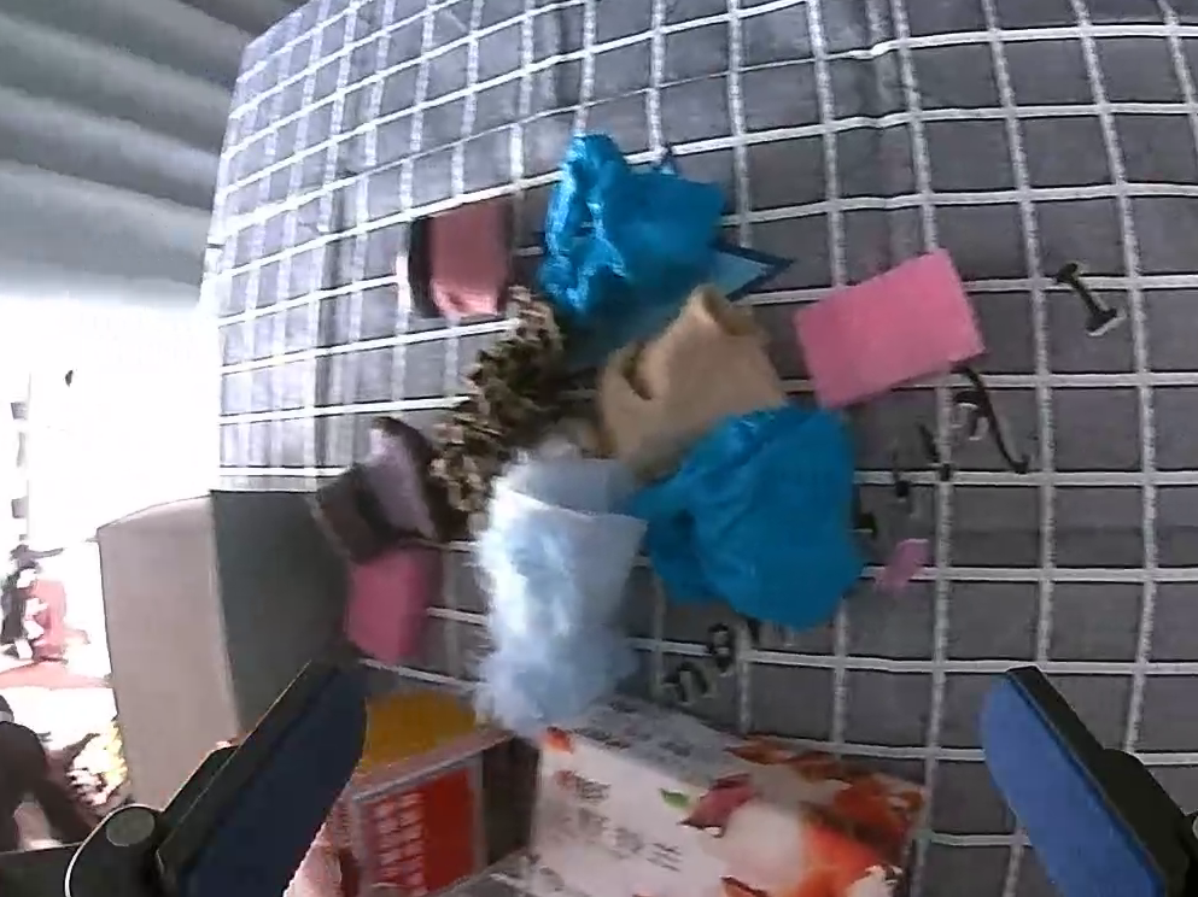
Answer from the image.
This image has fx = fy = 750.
How far is the pink sponge at <905, 324> from the blue fabric at <752, 521>? In cm, please.
9.6
Grasp planning: width of the blue fabric at <752, 521>? In cm, please.
7.5
Before I do anything, I need to know how wide the pink sponge at <905, 324> is. In cm, please.
4.2
